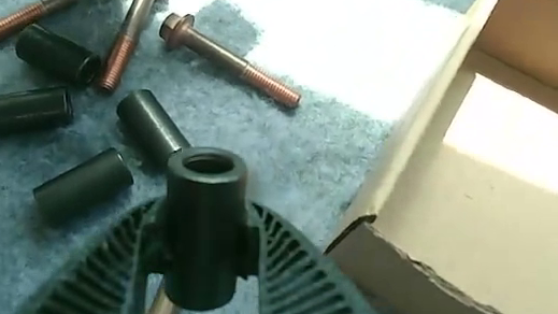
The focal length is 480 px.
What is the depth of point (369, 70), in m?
0.246
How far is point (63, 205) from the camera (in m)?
0.179
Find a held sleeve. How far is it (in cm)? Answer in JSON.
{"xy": [208, 185], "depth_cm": 10.7}
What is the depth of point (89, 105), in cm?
21.8
